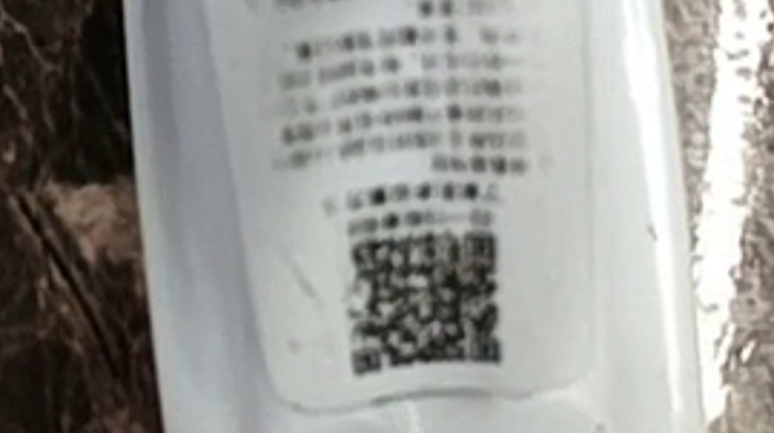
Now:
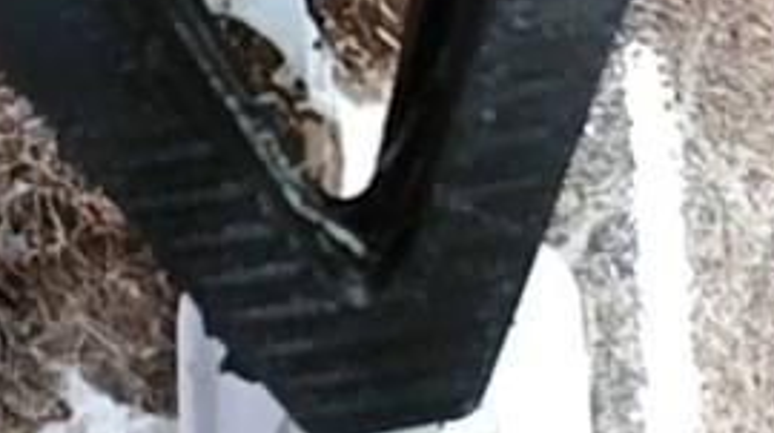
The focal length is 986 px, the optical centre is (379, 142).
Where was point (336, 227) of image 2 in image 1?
moved
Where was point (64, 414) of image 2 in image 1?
out of view
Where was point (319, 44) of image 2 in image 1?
out of view
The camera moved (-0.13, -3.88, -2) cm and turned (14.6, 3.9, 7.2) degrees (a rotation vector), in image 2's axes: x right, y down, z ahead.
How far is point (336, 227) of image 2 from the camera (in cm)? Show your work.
In image 1: it moved, so can't triangulate
Depth: about 7.4 cm
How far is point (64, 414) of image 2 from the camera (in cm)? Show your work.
In image 1: out of view, so can't triangulate
Depth: about 12.4 cm
